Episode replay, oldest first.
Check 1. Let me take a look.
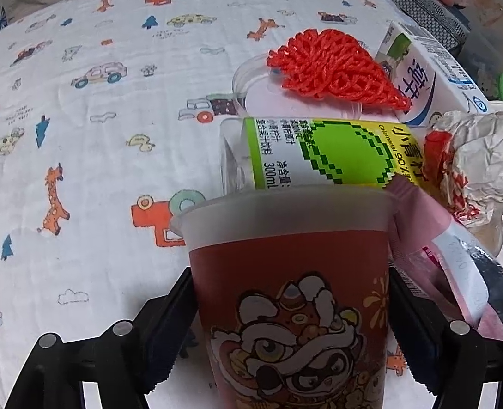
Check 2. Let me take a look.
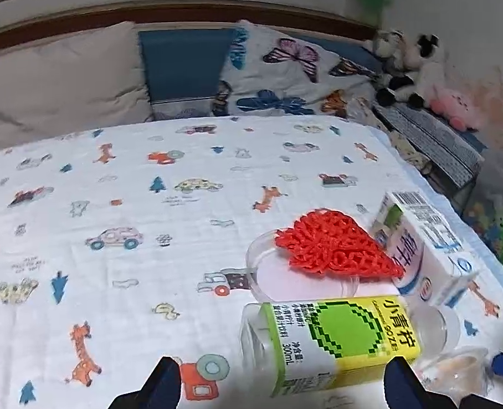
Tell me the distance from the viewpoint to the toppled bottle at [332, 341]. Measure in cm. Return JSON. {"value_cm": 18.6}
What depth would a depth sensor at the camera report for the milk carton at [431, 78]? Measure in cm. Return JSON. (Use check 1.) {"value_cm": 15.8}
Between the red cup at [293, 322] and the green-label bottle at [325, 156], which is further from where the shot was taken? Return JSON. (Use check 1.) {"value": "green-label bottle"}
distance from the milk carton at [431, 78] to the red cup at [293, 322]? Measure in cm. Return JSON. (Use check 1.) {"value_cm": 19.0}
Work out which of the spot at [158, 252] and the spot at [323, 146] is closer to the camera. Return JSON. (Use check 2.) {"value": "spot at [158, 252]"}
